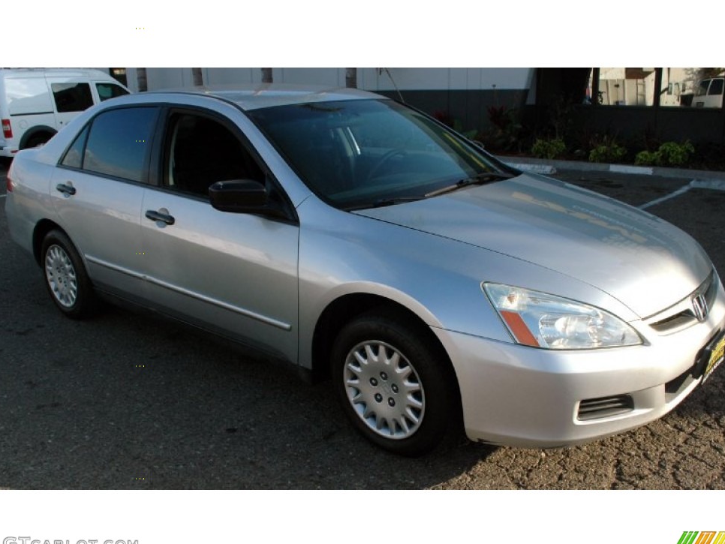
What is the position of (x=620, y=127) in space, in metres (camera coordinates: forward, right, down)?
(13.28, 4.61, -2.59)

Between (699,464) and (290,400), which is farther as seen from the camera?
(290,400)

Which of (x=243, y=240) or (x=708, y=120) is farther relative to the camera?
(x=708, y=120)

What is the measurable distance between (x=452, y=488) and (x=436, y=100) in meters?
13.1

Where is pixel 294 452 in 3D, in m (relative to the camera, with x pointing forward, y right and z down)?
(3.58, -0.33, 0.87)

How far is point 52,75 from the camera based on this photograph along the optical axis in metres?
13.3

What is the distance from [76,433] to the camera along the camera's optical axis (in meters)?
3.79

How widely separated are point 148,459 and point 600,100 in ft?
39.8

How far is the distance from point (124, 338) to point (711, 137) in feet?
35.1

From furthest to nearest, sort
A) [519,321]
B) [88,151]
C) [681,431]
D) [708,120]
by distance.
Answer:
1. [708,120]
2. [88,151]
3. [681,431]
4. [519,321]

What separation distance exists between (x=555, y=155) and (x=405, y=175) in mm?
9219

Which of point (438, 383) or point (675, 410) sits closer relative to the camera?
point (438, 383)

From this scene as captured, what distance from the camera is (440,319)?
3075 mm

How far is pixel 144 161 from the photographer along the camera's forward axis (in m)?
4.48

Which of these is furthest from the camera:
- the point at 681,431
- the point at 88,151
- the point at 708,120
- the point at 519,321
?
the point at 708,120

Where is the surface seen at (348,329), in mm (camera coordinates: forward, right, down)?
(3448, -64, 268)

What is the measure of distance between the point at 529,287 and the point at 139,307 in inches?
103

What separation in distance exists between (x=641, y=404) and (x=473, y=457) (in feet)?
2.72

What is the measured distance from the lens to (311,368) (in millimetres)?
3712

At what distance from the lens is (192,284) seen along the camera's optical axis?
415 cm

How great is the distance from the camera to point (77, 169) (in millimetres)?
5014

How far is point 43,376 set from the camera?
4.46 m

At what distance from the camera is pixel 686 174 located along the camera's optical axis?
10.8 metres
